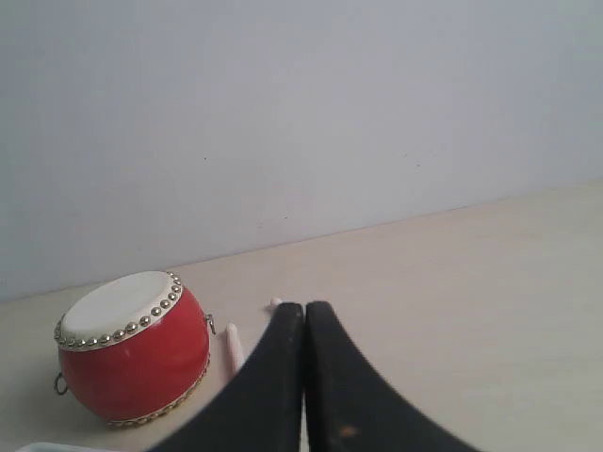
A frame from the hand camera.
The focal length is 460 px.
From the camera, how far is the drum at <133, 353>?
412 millimeters
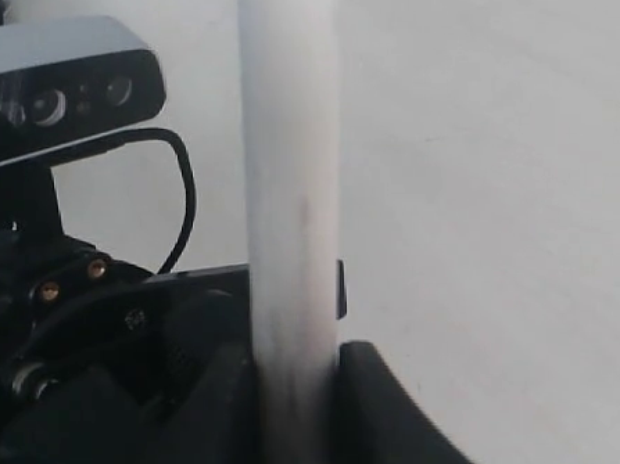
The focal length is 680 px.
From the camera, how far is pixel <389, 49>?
489 millimeters
